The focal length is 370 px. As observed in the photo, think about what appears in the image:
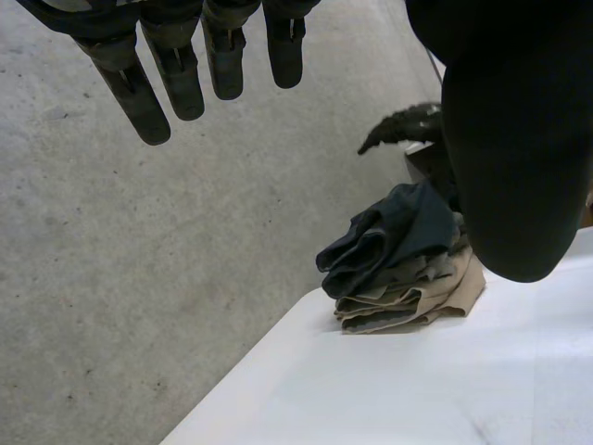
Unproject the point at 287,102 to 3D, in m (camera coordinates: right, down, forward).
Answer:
(-0.030, -0.381, 1.122)

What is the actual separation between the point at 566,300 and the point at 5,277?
0.747 metres

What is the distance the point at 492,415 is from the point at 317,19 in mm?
1453

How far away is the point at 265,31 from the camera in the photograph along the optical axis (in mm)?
1136

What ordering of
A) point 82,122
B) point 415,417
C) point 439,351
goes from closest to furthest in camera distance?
point 415,417 → point 439,351 → point 82,122

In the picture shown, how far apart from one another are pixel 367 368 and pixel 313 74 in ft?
3.501

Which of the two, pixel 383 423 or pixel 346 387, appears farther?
pixel 346 387

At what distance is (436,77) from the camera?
8.005ft

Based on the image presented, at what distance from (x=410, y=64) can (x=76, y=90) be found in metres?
1.928

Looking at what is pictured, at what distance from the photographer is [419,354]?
1.562 ft

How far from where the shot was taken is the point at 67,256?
0.577 meters

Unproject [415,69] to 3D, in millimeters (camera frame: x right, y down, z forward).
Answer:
(700, -929, 2146)

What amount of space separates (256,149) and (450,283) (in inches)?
24.30

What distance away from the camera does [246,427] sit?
0.514 m

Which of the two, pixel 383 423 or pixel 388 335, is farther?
pixel 388 335

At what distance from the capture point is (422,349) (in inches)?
19.12

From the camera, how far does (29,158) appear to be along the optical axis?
575 millimetres

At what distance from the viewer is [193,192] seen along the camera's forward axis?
2.573 ft

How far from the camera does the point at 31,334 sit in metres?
0.517

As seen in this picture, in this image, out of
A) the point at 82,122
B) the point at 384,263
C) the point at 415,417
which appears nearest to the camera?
the point at 415,417

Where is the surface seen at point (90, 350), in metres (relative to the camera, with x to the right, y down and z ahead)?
(-0.324, 0.196, 0.564)

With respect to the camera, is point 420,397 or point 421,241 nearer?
point 420,397

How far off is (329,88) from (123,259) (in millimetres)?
987
